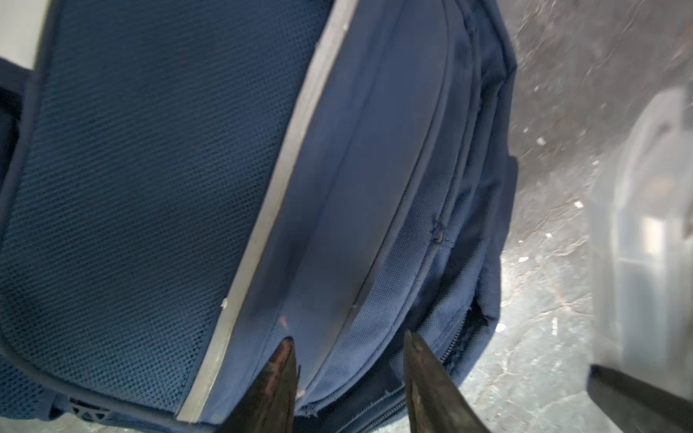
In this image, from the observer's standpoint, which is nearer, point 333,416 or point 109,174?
point 109,174

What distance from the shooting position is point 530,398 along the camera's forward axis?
0.727 feet

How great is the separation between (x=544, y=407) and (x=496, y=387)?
44 mm

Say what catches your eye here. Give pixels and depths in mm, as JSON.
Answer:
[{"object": "student bag", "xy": [139, 166], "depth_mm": 115}]

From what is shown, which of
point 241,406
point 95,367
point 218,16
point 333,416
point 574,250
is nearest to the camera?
point 241,406

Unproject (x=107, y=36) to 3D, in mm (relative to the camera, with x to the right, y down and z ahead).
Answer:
(-97, -69, 106)

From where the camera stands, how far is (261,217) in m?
0.119

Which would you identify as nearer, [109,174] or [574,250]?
[109,174]

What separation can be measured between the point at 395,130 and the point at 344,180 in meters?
0.030

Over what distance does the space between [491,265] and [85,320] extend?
0.667 feet

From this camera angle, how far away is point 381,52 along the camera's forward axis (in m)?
0.110

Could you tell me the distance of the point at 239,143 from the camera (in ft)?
0.378

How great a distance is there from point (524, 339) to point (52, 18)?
33.4cm

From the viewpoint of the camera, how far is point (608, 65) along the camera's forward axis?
0.197 meters

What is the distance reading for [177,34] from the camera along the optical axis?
10.7cm

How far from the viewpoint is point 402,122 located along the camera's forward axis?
4.50 inches

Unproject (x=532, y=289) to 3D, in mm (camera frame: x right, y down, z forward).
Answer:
(152, 56, 213)

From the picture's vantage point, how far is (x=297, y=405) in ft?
0.436
